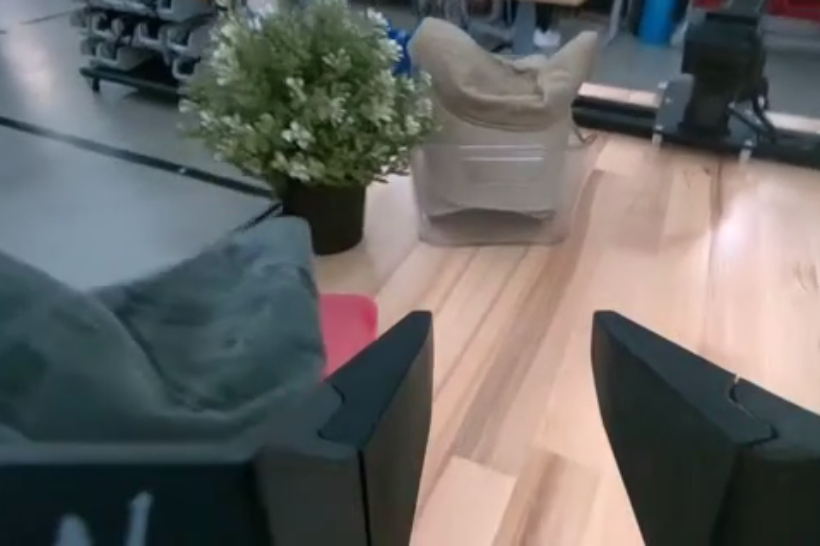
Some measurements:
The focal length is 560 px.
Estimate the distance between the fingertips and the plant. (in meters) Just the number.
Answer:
0.334
